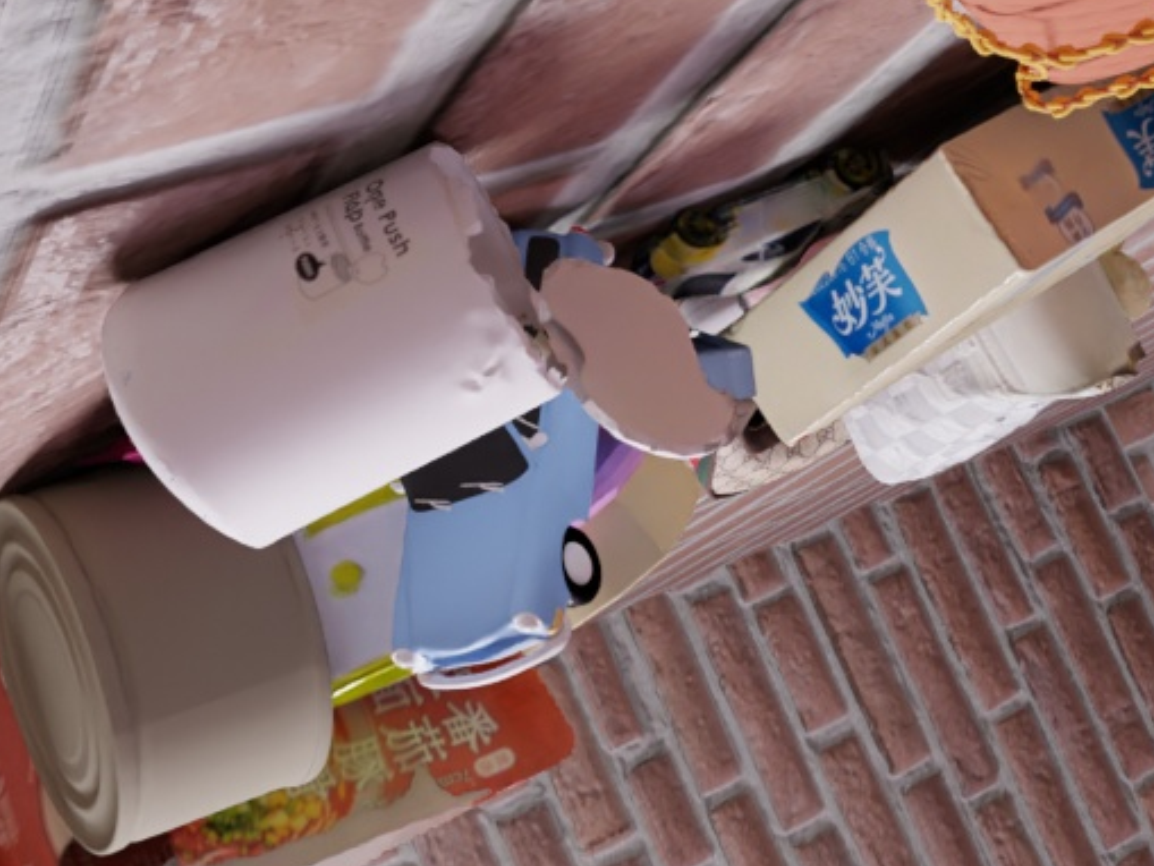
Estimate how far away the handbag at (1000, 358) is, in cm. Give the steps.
Edge pixels: (858, 459), (1151, 290)
Real size ≈ 16.6 cm
Apparent size = sqrt((1151 - 858)^2 + (459 - 290)^2) = 338 px
Focal length ≈ 2080 px
Distance from the camera = focal length * real size / apparent size = 2080 * 16.6 / 338 = 102.2 cm
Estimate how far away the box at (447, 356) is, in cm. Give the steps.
Edge pixels: (118, 420), (672, 300)
Real size ≈ 15.4 cm
Apparent size = sqrt((672 - 118)^2 + (420 - 300)^2) = 567 px
Distance from the camera = focal length * real size / apparent size = 2080 * 15.4 / 567 = 56.5 cm
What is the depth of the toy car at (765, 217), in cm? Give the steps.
Edge pixels: (633, 269), (892, 168)
Real size ≈ 10.3 cm
Apparent size = sqrt((892 - 633)^2 + (269 - 168)^2) = 278 px
Distance from the camera = focal length * real size / apparent size = 2080 * 10.3 / 278 = 77.1 cm
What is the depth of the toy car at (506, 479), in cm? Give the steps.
Edge pixels: (523, 232), (486, 683)
Real size ≈ 13.7 cm
Apparent size = sqrt((523 - 486)^2 + (683 - 232)^2) = 453 px
Distance from the camera = focal length * real size / apparent size = 2080 * 13.7 / 453 = 62.9 cm
